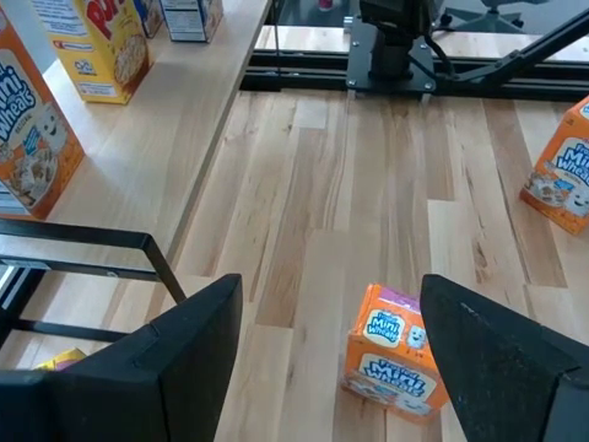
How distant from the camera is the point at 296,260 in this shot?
42.2 cm

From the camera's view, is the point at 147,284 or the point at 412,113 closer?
the point at 147,284

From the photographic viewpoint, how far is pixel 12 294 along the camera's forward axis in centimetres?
39.3

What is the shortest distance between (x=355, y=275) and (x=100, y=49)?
30.3cm

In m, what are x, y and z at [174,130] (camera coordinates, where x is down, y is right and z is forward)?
(-0.075, -0.100, 0.333)

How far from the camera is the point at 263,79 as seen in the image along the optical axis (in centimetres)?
60.3

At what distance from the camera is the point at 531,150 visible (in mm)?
505

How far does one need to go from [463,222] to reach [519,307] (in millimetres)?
108

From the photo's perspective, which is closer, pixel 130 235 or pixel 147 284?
pixel 130 235

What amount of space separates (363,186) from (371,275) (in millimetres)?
123

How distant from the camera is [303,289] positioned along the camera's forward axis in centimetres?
40.1

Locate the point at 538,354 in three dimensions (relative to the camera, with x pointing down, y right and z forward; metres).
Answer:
(0.022, 0.039, 0.063)

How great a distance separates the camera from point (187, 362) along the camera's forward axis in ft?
0.221

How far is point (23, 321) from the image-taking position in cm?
39.2

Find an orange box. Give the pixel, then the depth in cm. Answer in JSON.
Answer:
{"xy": [398, 348], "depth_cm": 23.8}

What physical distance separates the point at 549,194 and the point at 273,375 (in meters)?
0.346

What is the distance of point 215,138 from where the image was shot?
0.332m

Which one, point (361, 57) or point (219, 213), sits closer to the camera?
point (219, 213)
